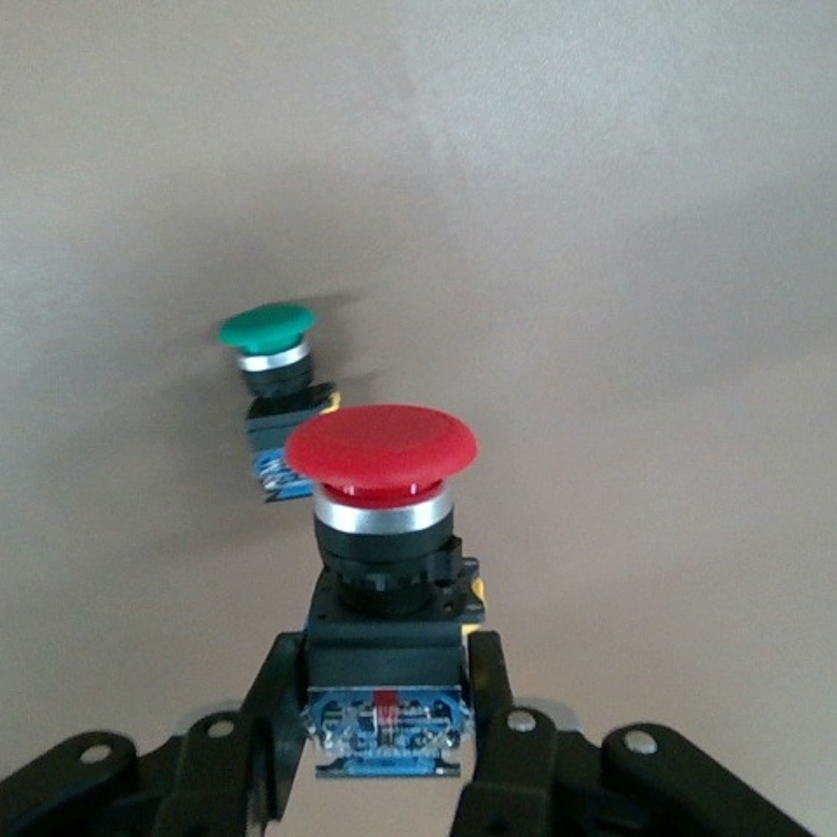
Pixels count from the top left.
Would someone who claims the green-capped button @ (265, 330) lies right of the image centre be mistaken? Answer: yes
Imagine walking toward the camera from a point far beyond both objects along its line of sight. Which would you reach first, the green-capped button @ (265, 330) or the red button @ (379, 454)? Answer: the green-capped button
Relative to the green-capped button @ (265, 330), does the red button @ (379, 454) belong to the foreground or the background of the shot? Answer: the foreground
